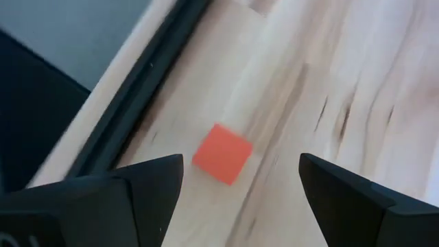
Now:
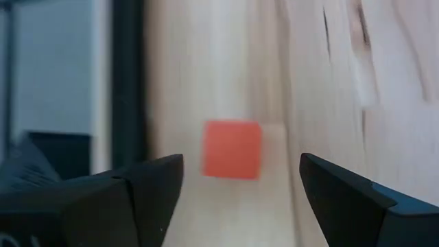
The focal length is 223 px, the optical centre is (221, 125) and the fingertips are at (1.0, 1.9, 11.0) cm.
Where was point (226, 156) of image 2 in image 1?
[218, 157]
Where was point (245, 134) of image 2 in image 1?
[241, 149]
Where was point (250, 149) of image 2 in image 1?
[238, 160]
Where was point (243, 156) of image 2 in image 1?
[232, 163]
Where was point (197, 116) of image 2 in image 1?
[202, 114]
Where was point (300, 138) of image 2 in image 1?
[268, 173]
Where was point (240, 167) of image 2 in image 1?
[225, 170]
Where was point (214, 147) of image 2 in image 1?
[211, 145]
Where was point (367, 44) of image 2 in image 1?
[341, 136]
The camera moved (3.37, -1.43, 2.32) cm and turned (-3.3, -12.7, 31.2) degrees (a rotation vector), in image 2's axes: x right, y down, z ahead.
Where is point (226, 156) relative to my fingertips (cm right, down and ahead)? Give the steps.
Match in image 1: (218, 157)
Lens distortion: small
With the camera's turn undone = (218, 157) rotated by (3.3, 12.7, -31.2) degrees = (280, 129)
Shift in x = 280 - 226 = 54 px
Pixels from centre = 280 - 221 = 59 px
Depth = (focal length · move right - pixels from centre · move ahead) / shift = (223 · 3.37 - 59 · 2.32) / 54 = (751.51 - 136.88) / 54 = 614.63 / 54 = 11.4 cm
Right of the camera = (x - centre x) · depth / focal length = (226 - 221) · 11.4 / 223 = 0.3 cm
Down from the camera = (y - centre y) · depth / focal length = (156 - 125) · 11.4 / 223 = 1.6 cm
From the fingertips = (right, down, depth) - fingertips = (0.3, 1.6, 11.4) - (1.0, 1.9, 11.0) = (-0.7, -0.3, 0.4) cm
Between the fingers? maybe
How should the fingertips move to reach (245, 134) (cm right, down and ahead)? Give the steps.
Match in image 1: (241, 149)
Lens distortion: small
With the camera's turn undone = (241, 149) rotated by (3.3, 12.7, -31.2) degrees = (297, 109)
Shift in x = 297 - 245 = 52 px
Pixels from centre = 297 - 221 = 76 px
Depth = (focal length · move right - pixels from centre · move ahead) / shift = (223 · 3.37 - 76 · 2.32) / 52 = (751.51 - 176.32) / 52 = 575.19 / 52 = 11.1 cm
Right of the camera = (x - centre x) · depth / focal length = (245 - 221) · 11.1 / 223 = 1.2 cm
Down from the camera = (y - centre y) · depth / focal length = (134 - 125) · 11.1 / 223 = 0.4 cm
From the fingertips = (right, down, depth) - fingertips = (1.2, 0.4, 11.1) - (1.0, 1.9, 11.0) = (0.2, -1.5, 0.1) cm
Between the fingers? maybe
